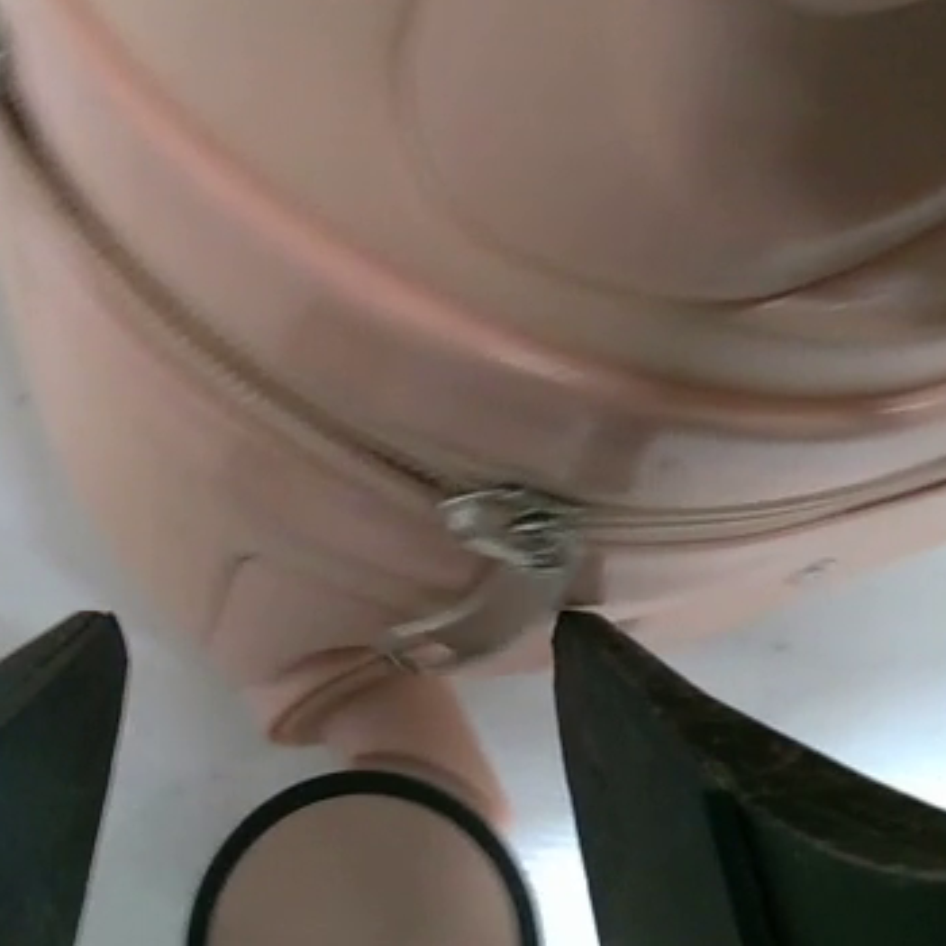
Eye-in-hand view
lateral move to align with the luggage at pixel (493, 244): 1.7 centimeters right
